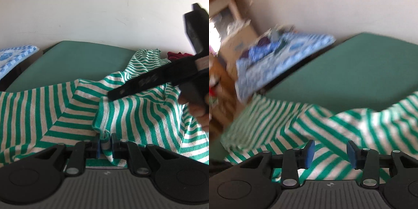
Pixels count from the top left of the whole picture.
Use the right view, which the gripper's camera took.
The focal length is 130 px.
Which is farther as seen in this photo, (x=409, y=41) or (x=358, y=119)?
(x=409, y=41)

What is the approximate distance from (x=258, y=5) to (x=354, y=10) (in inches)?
43.52

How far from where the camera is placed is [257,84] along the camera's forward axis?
48.4cm

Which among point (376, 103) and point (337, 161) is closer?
point (337, 161)

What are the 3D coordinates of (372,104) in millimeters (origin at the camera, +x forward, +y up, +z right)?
(233, 1, 106)

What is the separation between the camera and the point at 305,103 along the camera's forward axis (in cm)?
29.5

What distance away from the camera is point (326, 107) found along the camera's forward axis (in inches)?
10.48

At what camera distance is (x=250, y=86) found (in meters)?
0.495

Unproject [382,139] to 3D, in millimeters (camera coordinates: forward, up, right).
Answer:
(172, -49, 97)

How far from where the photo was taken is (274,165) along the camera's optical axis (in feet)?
0.280

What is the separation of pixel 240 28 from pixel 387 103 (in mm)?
1182

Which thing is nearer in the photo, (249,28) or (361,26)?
(361,26)

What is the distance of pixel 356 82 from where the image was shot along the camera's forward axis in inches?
11.32

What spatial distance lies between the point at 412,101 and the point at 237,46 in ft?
3.920

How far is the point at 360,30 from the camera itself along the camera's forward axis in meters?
0.471

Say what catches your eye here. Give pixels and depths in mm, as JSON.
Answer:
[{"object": "green bed", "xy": [364, 70], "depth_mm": 305}]

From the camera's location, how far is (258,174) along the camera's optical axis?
0.059 meters

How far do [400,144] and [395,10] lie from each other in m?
0.399
